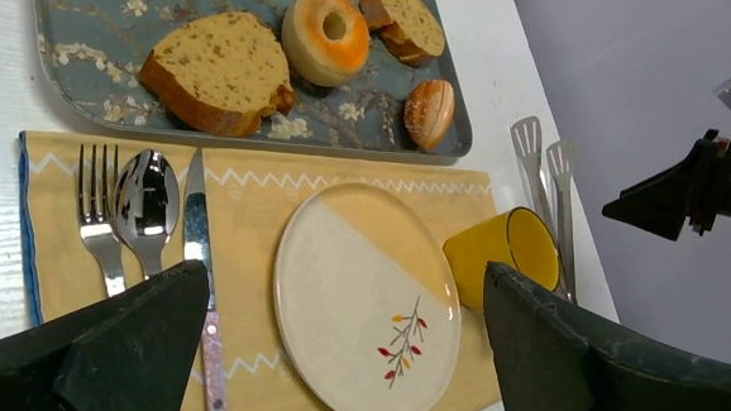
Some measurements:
The small solid orange bun @ [324, 33] appears at a camera distance of 42.7 centimetres.
To fit around the small solid orange bun @ [324, 33], the fingers should spread 7.8 centimetres.
